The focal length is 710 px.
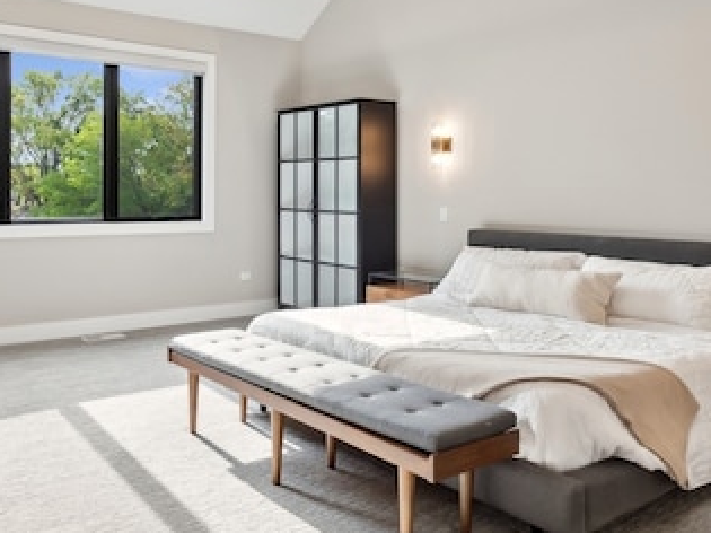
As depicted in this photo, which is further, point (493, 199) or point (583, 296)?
point (493, 199)

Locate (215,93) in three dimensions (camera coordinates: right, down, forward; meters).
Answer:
(-1.30, -1.60, 6.35)

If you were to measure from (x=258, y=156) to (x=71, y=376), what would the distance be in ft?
9.74

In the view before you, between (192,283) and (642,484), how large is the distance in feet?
14.5

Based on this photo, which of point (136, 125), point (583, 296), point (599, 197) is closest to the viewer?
point (583, 296)

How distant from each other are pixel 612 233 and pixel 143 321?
3.76 m

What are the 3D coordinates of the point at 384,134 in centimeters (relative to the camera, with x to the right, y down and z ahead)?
(24, -114, 607)

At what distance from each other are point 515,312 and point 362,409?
1.90 meters

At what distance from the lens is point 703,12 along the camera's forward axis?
4232 mm

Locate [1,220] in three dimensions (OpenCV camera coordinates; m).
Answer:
(-2.77, -0.36, 5.27)

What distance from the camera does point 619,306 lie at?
4.18 meters

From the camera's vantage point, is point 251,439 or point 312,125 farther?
point 312,125

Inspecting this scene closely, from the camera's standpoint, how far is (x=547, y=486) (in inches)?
101

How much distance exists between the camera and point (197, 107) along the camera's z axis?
639 cm

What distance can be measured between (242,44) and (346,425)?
4.76 meters

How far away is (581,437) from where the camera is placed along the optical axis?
2680 millimetres

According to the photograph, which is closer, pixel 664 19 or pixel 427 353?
pixel 427 353

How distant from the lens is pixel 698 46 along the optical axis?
14.0 feet

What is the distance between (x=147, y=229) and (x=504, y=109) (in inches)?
122

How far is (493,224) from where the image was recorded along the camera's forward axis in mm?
5509

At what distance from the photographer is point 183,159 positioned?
6.39 m

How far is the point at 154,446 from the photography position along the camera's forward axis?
343 cm

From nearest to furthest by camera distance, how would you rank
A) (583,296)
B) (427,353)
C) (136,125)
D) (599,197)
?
(427,353), (583,296), (599,197), (136,125)
